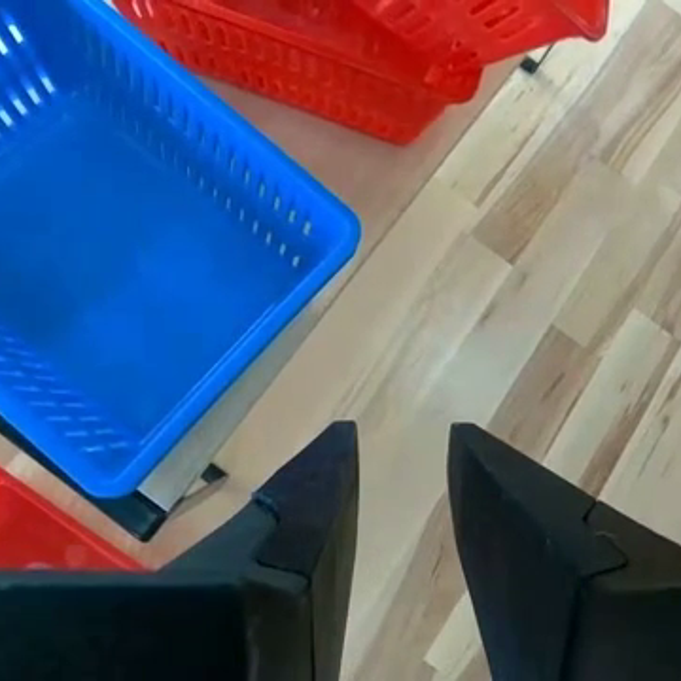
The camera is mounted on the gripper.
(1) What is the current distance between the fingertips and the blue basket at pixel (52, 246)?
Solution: Around 0.188 m
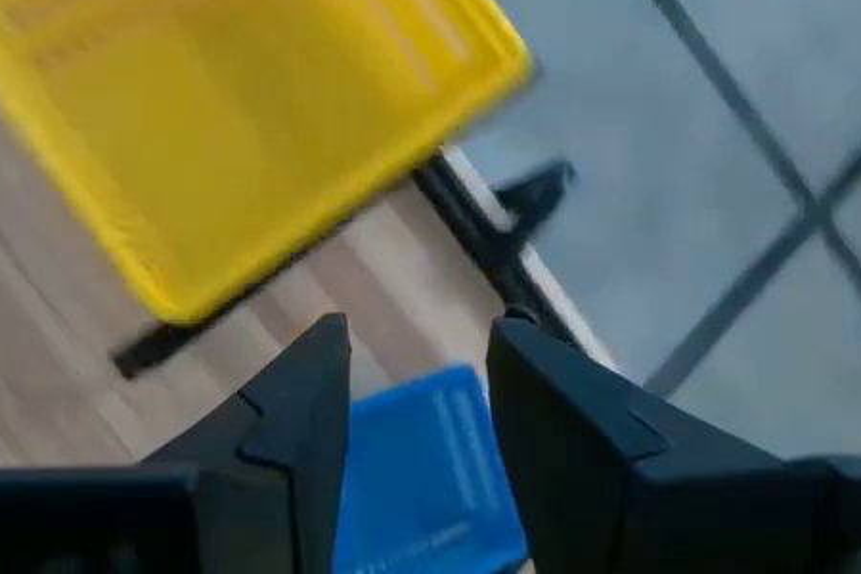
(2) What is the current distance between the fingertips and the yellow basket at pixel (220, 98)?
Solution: Around 0.176 m
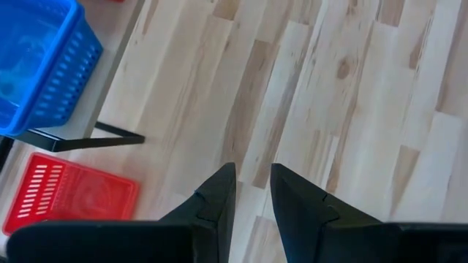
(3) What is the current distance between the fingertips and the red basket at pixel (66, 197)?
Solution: Around 0.382 m
